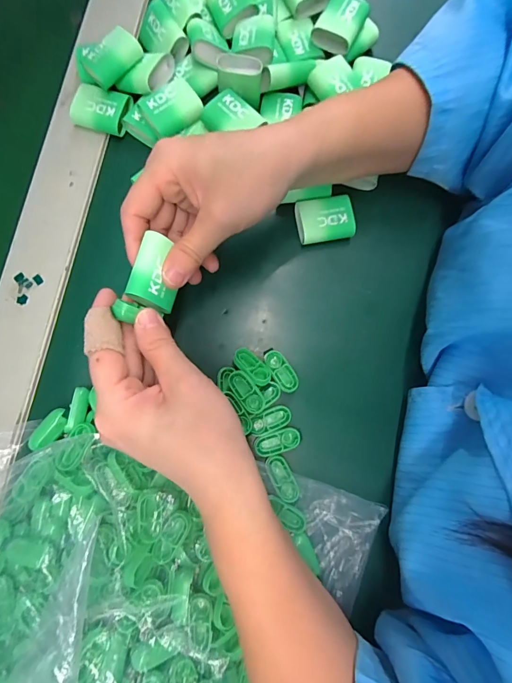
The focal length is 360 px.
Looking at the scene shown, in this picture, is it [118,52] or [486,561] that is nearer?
[486,561]

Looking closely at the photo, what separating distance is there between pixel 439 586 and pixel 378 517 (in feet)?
0.215

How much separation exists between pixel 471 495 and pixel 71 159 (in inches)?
14.98

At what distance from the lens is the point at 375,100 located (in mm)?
232

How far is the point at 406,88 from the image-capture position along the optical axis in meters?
0.233

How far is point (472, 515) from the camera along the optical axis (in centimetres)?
20.2

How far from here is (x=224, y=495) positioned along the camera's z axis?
0.185 m

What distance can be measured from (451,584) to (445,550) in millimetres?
18

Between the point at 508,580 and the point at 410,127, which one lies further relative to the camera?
the point at 410,127

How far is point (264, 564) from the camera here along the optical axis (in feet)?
0.605

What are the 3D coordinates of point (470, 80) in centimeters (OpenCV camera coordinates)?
(13.4, -16.3, 23.3)

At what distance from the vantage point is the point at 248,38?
28.8cm

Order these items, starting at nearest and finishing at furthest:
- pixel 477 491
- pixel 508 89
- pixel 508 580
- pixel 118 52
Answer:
pixel 508 580 → pixel 477 491 → pixel 508 89 → pixel 118 52

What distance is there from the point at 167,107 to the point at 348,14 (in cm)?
16.8

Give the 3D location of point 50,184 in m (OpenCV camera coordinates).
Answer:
(-0.173, -0.131, 0.298)

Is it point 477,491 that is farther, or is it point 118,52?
point 118,52

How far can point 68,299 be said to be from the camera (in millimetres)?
283

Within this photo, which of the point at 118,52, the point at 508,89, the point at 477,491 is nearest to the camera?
the point at 477,491

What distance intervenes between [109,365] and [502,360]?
23.8cm

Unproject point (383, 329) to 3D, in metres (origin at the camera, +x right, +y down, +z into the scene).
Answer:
(0.103, -0.009, 0.295)

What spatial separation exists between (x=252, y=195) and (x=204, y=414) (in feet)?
0.411

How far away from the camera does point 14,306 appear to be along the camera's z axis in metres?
0.276

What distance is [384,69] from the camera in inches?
12.28
